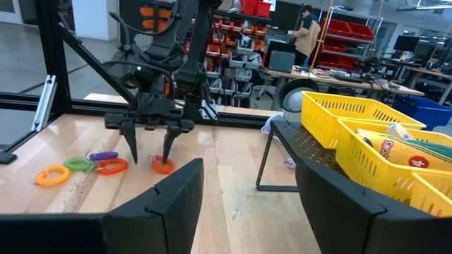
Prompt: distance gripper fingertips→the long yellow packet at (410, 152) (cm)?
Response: approx. 20.7 cm

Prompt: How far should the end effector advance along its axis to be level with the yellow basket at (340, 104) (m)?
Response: approx. 0.302 m

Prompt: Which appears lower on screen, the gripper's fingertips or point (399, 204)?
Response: point (399, 204)

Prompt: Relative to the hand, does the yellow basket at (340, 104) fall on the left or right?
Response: right

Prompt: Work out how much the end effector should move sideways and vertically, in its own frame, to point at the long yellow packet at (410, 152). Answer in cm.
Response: right by 17.2 cm, then down by 4.6 cm

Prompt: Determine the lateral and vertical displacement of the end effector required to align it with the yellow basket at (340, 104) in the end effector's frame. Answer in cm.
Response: right by 19.3 cm, then down by 4.9 cm

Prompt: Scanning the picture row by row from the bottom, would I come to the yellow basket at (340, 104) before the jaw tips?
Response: no

